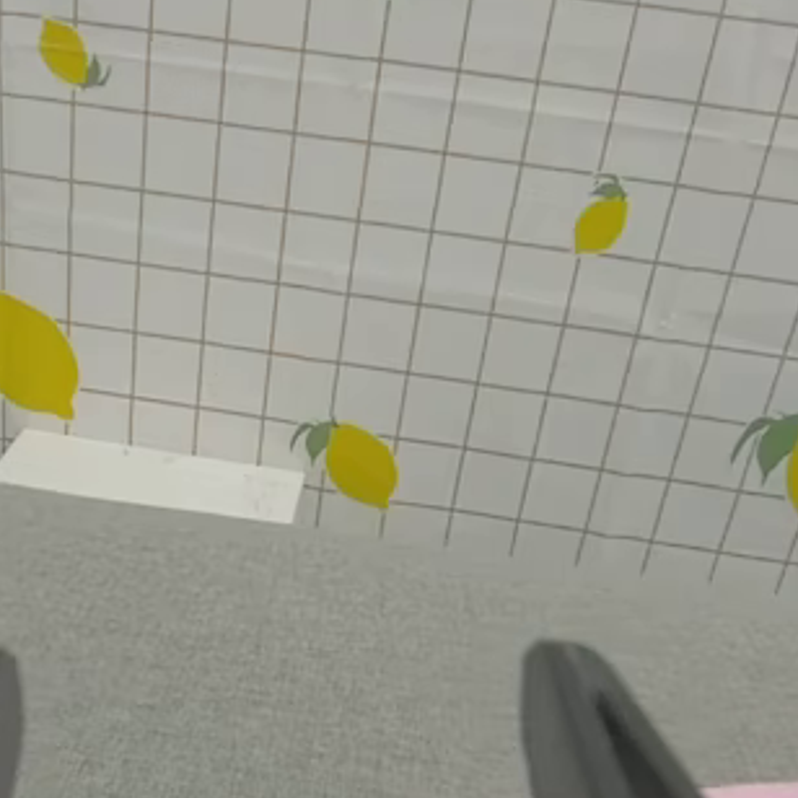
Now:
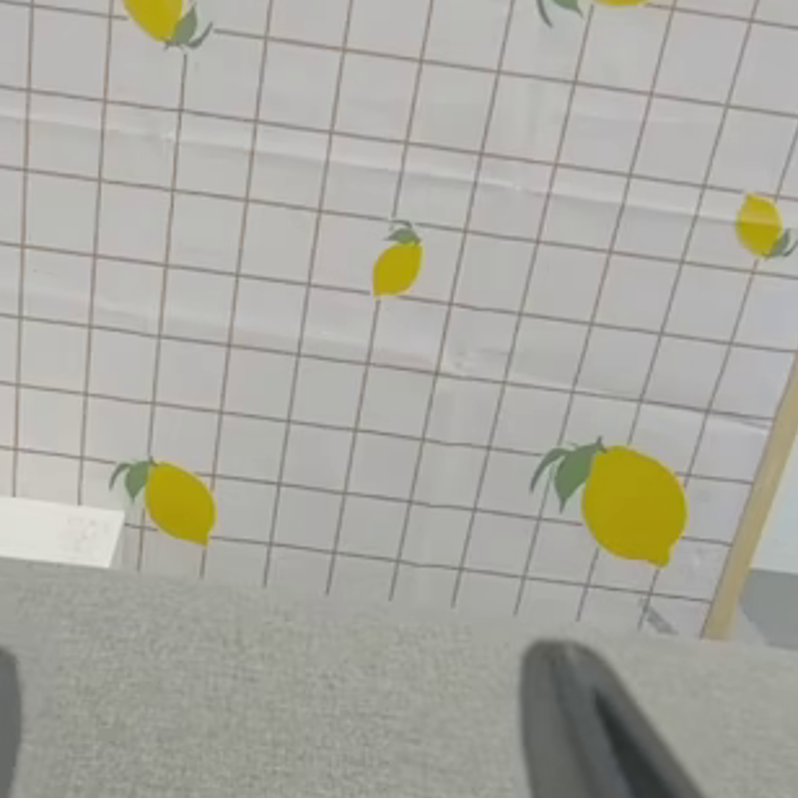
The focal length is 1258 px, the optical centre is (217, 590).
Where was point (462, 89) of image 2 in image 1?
[680, 35]
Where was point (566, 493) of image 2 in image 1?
[769, 465]
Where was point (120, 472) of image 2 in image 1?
[301, 433]
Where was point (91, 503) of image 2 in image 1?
[272, 464]
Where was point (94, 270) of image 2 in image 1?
[284, 226]
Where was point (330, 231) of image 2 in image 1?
[531, 186]
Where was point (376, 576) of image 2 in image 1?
[561, 545]
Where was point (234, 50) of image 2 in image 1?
out of view
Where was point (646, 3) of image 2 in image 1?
out of view
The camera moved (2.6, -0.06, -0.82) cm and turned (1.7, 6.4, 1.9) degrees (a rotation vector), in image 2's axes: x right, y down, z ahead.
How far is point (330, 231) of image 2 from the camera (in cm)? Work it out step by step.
Match in image 1: (531, 186)
Lens distortion: small
Corrected for the turn = (531, 186) rotated by (-1.7, -6.4, -1.9) degrees = (371, 227)
Shift in x = 371 - 330 = 41 px
Pixels from centre = 371 - 217 = 154 px
Depth = (focal length * move right - pixels from centre * move ahead) / shift = (1258 * 2.6 - 154 * (-0.82)) / 41 = (3270.8 - (-126.28)) / 41 = 3397.08 / 41 = 82.9 cm
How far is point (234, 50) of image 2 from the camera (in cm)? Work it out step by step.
Match in image 1: out of view, so can't triangulate
Depth by eye ~ 79.0 cm
